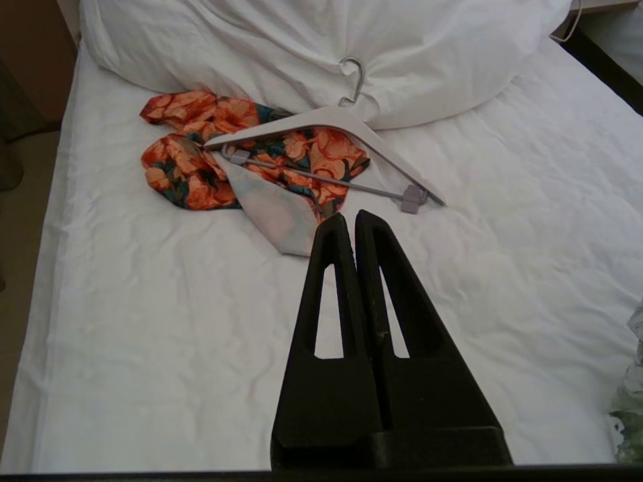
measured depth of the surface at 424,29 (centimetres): 75.8
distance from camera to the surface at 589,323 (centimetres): 60.2
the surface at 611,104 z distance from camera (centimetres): 92.5
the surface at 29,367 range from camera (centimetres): 56.2
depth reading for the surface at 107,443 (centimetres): 49.9
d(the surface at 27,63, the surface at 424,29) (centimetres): 152.1
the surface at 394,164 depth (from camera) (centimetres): 76.8
